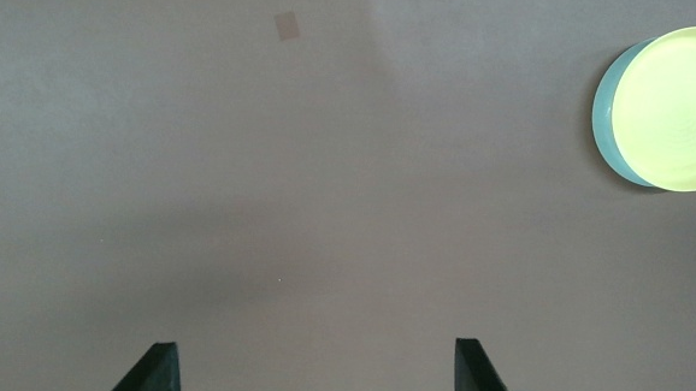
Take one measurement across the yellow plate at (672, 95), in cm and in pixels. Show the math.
Physical size: about 17.9 cm
Edges: (670, 33), (670, 189)
Size in pixels = 189 - 33 = 156 px
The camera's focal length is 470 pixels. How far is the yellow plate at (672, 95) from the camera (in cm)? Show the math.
Depth = focal length * physical size / size in pixels = 470 * 17.9 / 156 = 53.9 cm
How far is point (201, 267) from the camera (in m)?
0.575
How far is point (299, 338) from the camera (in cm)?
59.0
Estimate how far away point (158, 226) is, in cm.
56.7
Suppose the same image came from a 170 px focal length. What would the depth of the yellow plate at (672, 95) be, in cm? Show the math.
Depth = focal length * physical size / size in pixels = 170 * 17.9 / 156 = 19.5 cm
